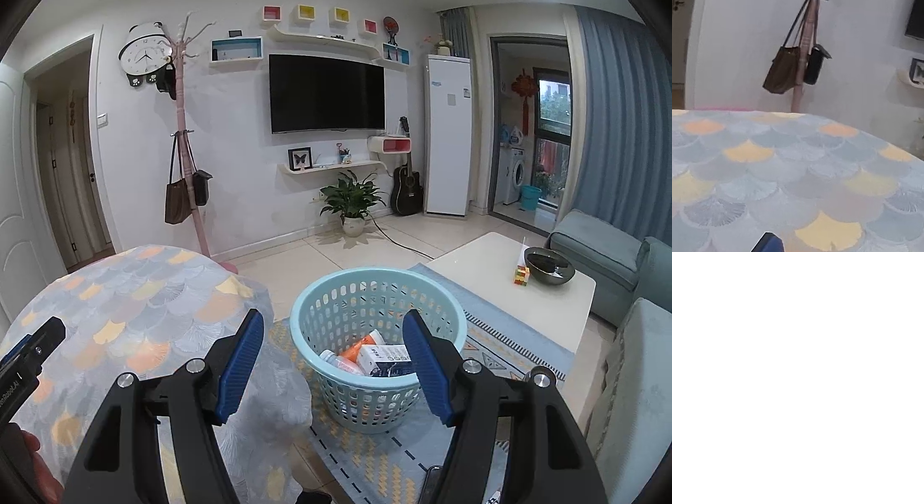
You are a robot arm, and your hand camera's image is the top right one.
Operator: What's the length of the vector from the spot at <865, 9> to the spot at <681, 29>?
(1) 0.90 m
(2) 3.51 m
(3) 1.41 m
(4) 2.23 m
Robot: 4
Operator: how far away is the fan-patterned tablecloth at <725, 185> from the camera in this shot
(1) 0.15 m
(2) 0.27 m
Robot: 2
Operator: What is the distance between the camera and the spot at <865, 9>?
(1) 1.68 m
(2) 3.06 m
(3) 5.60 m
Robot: 1
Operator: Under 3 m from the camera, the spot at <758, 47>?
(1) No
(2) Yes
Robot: 2
